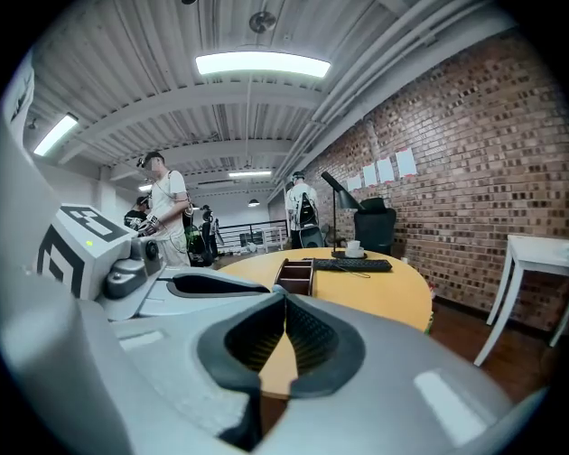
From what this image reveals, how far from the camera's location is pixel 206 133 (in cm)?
239.8

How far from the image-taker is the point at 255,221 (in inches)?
198.79

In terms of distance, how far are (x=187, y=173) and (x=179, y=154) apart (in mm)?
1816

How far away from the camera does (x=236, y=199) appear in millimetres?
4855

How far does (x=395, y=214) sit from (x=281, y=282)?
1.475 m

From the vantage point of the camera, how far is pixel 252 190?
4900mm

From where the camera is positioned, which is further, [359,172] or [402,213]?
[359,172]

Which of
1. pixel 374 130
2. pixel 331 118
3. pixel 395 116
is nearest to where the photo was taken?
pixel 395 116

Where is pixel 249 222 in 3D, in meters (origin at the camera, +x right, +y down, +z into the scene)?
(-1.301, -0.185, 5.000)

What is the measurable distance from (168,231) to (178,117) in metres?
2.318

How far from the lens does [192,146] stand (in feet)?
8.671

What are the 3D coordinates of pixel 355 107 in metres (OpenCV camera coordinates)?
(1.126, -1.912, 1.592)

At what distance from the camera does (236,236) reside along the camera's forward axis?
15.418ft

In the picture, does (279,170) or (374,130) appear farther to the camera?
(279,170)

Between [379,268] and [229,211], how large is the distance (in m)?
4.992

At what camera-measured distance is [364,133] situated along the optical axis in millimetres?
1610

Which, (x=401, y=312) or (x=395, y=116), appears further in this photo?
(x=395, y=116)

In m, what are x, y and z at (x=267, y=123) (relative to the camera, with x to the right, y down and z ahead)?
(-0.358, -2.198, 2.440)

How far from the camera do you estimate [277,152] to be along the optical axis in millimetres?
3163

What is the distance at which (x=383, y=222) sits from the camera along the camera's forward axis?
1.303m

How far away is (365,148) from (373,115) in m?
0.507

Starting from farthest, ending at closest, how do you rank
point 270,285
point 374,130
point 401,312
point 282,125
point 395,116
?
point 282,125 > point 374,130 > point 395,116 > point 270,285 > point 401,312

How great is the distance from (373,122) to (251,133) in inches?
98.24
